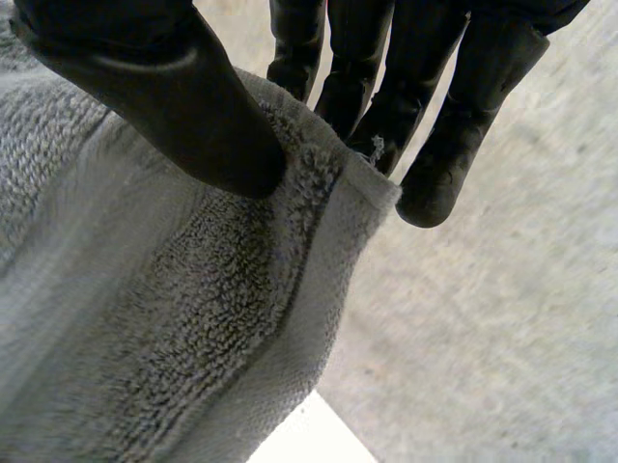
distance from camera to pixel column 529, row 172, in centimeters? approx. 56.7 cm
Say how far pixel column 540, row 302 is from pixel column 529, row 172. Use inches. approx. 7.8 in
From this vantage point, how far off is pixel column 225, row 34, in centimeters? approx. 72.2 cm
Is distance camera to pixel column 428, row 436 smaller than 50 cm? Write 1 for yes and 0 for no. 0
